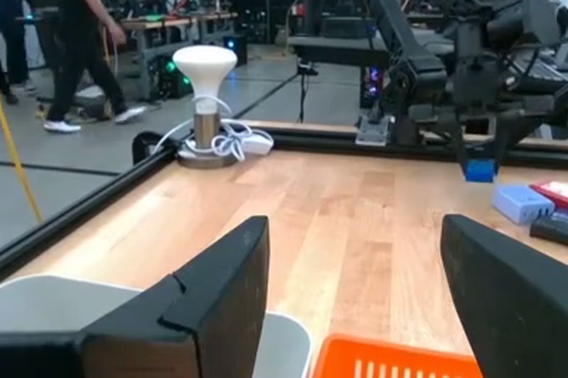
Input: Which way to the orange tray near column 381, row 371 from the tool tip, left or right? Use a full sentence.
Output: For alignment with the orange tray near column 381, row 371, the direction of travel is right.
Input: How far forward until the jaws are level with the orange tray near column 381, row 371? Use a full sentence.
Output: The axial distance from the jaws to the orange tray near column 381, row 371 is 101 mm.
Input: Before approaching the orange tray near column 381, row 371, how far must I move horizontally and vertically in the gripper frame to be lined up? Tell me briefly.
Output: Go 29 mm right and 147 mm down.
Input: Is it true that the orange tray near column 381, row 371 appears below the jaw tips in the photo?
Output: Yes.
